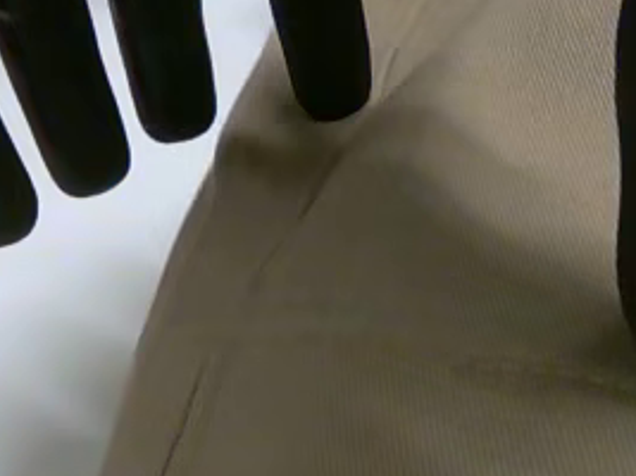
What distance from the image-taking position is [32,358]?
0.22 meters

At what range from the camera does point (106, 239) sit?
259 mm

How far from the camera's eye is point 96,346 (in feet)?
0.72

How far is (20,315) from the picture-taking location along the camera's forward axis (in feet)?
0.78

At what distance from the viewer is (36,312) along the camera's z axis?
237 millimetres

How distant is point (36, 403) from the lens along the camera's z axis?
0.21 meters

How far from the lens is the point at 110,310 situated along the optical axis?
9.07 inches

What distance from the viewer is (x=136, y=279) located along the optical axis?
23.9cm

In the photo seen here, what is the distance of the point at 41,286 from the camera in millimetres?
247
